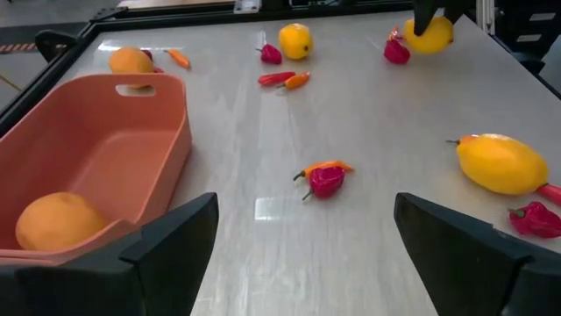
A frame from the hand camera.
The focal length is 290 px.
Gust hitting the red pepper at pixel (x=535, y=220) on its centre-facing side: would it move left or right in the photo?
right
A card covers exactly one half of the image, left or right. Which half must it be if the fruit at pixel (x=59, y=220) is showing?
right
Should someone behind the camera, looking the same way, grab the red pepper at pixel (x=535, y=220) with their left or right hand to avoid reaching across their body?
right
